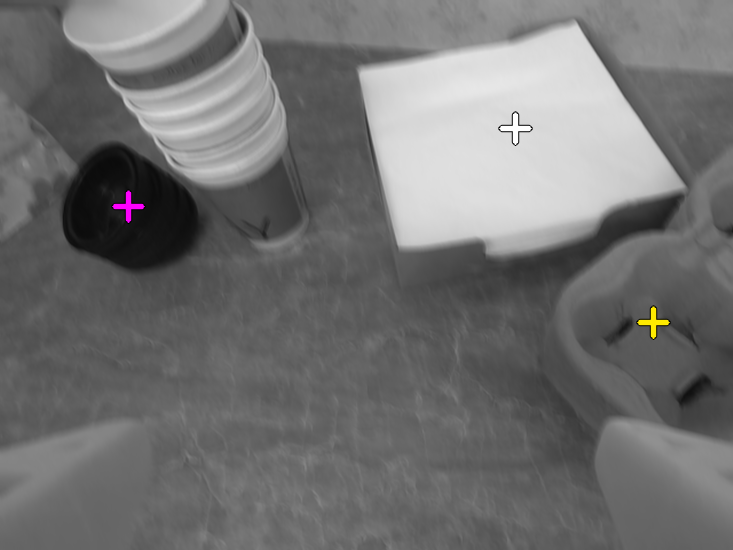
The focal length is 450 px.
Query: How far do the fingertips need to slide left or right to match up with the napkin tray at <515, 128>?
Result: 114 millimeters right.
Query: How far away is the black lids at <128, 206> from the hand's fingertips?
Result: Approx. 318 millimeters.
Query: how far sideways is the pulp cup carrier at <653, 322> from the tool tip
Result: 164 millimeters right.
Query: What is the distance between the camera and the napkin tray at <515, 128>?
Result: Approx. 351 millimeters.
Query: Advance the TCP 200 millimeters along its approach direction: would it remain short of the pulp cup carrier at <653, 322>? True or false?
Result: False.
